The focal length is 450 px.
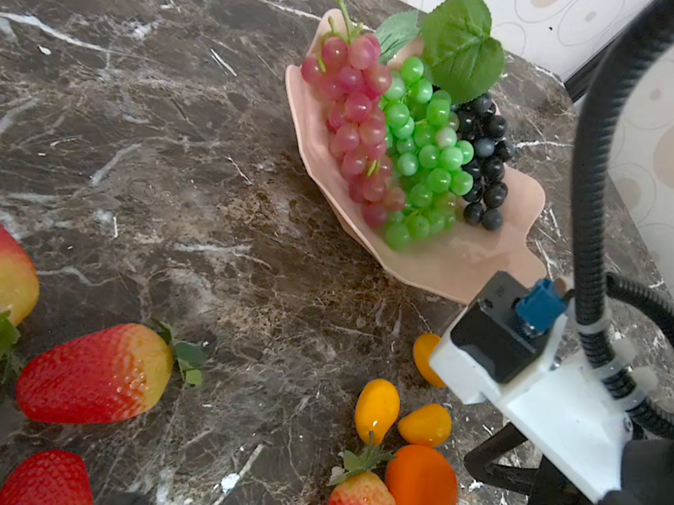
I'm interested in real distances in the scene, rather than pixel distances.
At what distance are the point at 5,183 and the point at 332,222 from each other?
0.652 feet

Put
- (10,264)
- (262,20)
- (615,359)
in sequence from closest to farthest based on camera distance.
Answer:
(615,359) < (10,264) < (262,20)

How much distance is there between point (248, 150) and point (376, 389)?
0.18 metres

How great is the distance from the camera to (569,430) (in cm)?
17.4

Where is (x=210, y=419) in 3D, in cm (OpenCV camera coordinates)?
(-6.7, 8.4, 24.6)

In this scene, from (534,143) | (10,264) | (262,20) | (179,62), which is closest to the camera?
(10,264)

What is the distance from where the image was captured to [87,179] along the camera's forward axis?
0.27m

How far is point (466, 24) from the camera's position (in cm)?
36.2

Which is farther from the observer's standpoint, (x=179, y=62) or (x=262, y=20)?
(x=262, y=20)

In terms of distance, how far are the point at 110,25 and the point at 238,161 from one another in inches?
4.78

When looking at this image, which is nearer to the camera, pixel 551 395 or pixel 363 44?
pixel 551 395

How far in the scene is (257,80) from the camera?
0.38 m

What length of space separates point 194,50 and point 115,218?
0.16 meters

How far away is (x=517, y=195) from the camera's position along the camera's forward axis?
1.335 ft

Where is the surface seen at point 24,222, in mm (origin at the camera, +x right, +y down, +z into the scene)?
(-159, -14, 245)

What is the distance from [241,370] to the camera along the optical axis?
0.873ft

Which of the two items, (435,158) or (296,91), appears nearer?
(296,91)

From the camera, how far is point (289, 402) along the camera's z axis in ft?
0.89

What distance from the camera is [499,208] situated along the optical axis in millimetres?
406

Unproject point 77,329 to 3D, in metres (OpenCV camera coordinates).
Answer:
(-0.128, 0.036, 0.235)

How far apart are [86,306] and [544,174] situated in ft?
1.77

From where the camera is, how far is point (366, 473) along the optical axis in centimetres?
24.9

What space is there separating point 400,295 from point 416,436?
10.5cm
